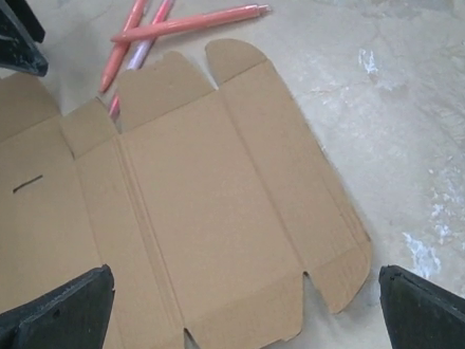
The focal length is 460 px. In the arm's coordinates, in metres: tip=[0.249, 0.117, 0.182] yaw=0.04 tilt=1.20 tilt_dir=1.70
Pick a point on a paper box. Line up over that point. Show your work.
Paper box: at (199, 200)
Going straight down, the gripper lands at: (310, 312)
Offset right in the picture ≈ -0.081 m
Offset up in the picture ≈ 0.085 m
Picture right, in the arm's axes = (cos(yaw), sin(yaw)) = (cos(0.04), sin(0.04)) = (0.999, 0.040)
Picture up, in the arm's axes = (-sin(yaw), cos(yaw)) = (-0.040, 0.999)
Move = offset right × picture right + offset up × picture up = -0.081 × (0.999, 0.040) + 0.085 × (-0.040, 0.999) = (-0.084, 0.082) m
Target = tip + move = (0.249, 0.117) + (-0.084, 0.082) = (0.165, 0.199) m
Length of the move = √((-0.084)² + 0.082²) = 0.117 m
Lined up before moving (within 0.02 m)? 0.117 ≥ 0.02, so no
